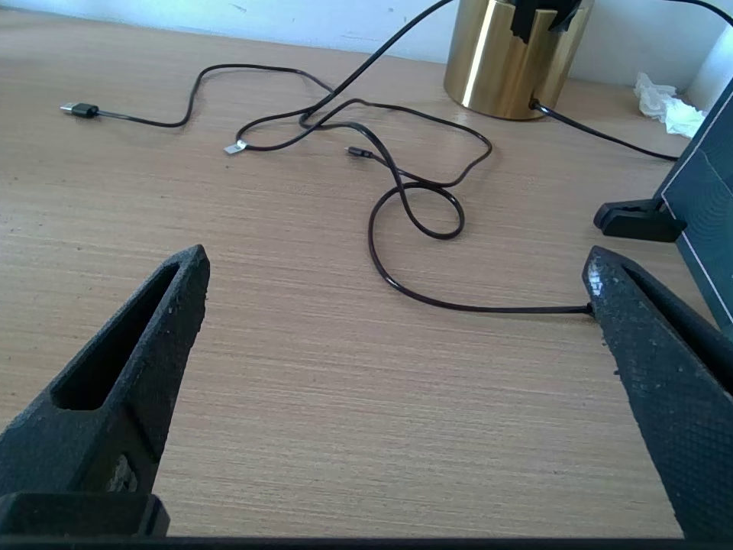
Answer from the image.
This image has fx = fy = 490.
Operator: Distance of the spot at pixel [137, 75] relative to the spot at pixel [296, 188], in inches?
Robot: Around 9.6 in.
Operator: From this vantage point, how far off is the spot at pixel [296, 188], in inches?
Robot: Around 16.1 in.
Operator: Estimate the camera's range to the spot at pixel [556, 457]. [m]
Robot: Around 0.274 m.
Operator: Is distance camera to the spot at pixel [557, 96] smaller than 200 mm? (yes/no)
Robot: No.
